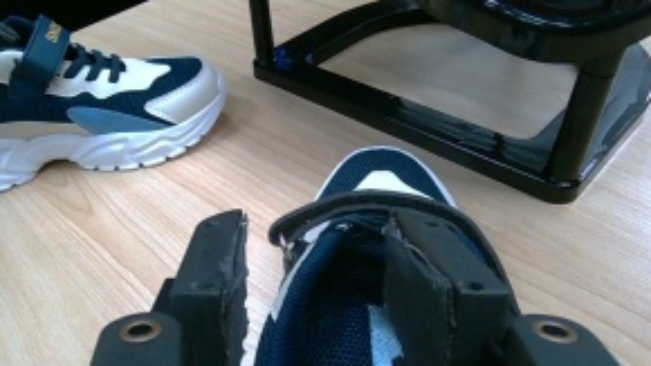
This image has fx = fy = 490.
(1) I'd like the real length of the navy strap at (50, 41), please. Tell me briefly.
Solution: Best guess, 5.0cm.
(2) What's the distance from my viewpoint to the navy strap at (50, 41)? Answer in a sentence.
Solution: The camera is 30.5cm from the navy strap at (50, 41).
